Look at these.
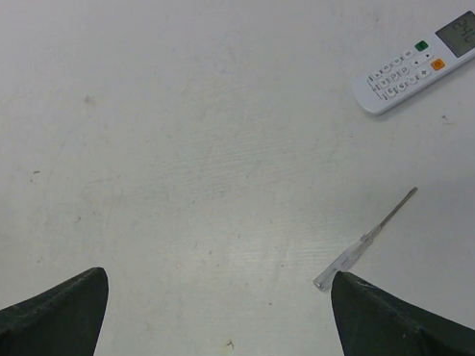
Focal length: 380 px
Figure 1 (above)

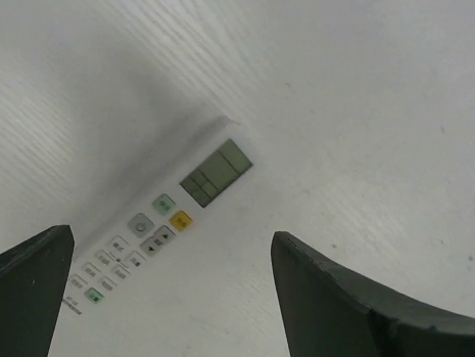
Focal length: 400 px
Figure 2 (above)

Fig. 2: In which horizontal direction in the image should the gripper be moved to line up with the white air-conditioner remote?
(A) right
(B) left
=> (B) left
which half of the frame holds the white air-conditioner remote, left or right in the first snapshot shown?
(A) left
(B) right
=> (B) right
